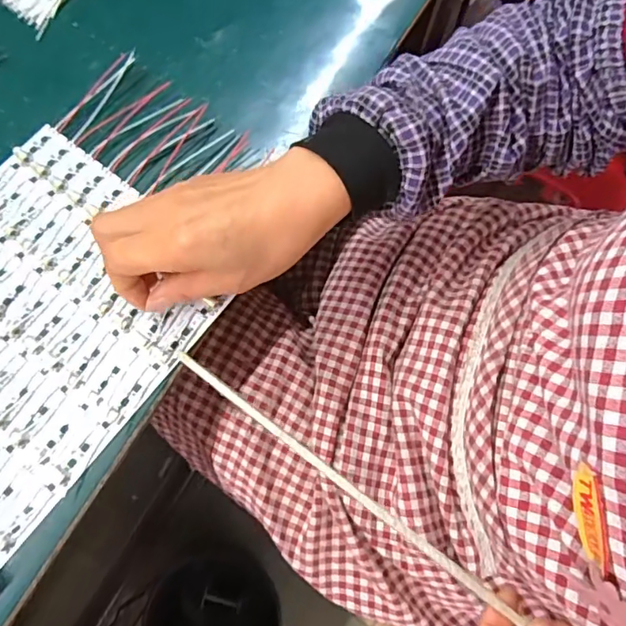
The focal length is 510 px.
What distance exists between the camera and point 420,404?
349 millimetres

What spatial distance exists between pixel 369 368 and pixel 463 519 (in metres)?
0.121

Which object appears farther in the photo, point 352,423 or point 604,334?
point 352,423

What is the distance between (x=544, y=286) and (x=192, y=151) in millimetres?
253

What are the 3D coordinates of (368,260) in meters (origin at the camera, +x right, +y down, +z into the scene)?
(0.045, -0.043, 0.425)

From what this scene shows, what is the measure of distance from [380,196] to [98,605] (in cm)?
90.7

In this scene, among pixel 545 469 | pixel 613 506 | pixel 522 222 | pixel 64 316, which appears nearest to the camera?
pixel 613 506

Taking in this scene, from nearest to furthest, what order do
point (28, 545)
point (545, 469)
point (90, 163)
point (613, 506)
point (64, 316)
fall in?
point (613, 506)
point (545, 469)
point (28, 545)
point (64, 316)
point (90, 163)

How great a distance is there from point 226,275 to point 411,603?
11.34 inches

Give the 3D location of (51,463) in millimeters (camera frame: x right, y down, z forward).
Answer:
(-158, 91, 301)

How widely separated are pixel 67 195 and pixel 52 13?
17.2cm

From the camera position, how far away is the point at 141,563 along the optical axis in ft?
3.013

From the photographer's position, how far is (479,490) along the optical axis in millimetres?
328

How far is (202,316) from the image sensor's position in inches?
13.15

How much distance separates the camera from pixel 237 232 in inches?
10.64

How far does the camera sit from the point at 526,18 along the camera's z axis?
1.032 ft

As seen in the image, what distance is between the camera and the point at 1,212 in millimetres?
348

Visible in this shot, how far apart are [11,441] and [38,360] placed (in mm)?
51

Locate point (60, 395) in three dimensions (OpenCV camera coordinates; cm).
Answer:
(-15.9, 5.2, 31.4)

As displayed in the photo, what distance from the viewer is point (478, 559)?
13.49 inches

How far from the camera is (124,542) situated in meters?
0.915

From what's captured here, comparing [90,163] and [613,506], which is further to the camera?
[90,163]

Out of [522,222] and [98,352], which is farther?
[522,222]
